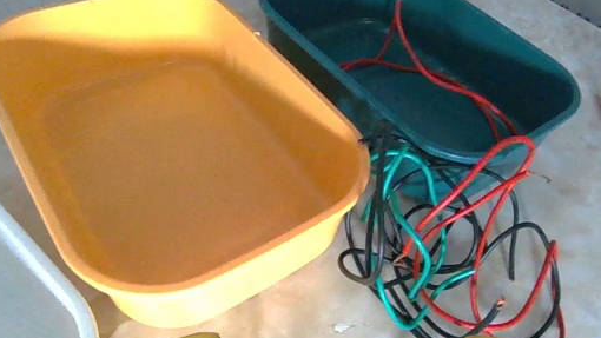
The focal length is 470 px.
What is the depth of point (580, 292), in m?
0.30
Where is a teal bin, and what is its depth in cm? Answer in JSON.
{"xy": [329, 10], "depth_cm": 43.3}
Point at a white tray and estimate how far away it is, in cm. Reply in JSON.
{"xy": [33, 333], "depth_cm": 23.3}
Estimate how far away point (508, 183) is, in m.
0.27
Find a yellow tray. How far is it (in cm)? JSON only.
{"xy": [190, 171], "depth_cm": 31.5}
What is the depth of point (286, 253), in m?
0.24
